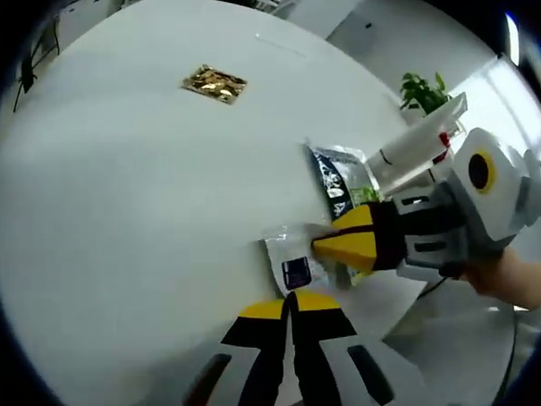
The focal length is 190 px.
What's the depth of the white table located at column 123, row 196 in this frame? 10.0 cm
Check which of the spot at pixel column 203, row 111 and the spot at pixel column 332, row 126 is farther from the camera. The spot at pixel column 332, row 126
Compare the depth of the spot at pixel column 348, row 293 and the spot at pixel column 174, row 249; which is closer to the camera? The spot at pixel column 174, row 249
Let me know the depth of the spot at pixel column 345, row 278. 15.3 cm
